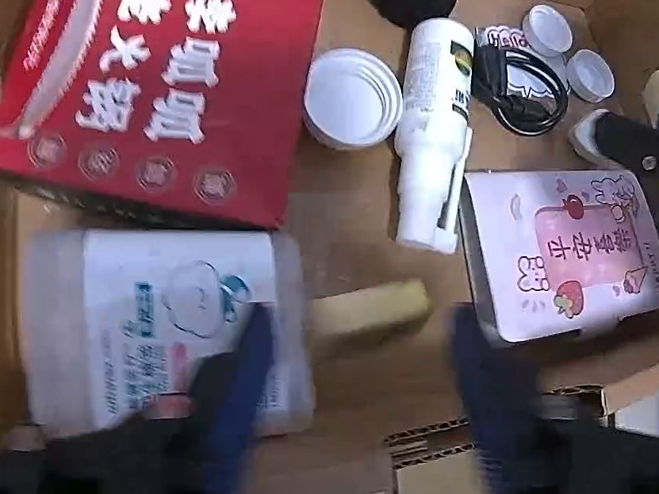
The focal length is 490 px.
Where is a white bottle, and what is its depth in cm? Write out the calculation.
Pixel: (432, 138)
Endpoints: (397, 128), (471, 139)
Size in pixels = sqrt((471 - 397)**2 + (139 - 128)**2) = 75 px
True size ~ 2.9 cm
Distance = focal length * true size / size in pixels = 490 * 2.9 / 75 = 18.9 cm
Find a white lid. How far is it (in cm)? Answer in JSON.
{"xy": [353, 101], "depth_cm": 18.4}
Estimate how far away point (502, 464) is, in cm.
7.1
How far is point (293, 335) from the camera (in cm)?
13.2
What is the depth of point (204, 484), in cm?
6.7
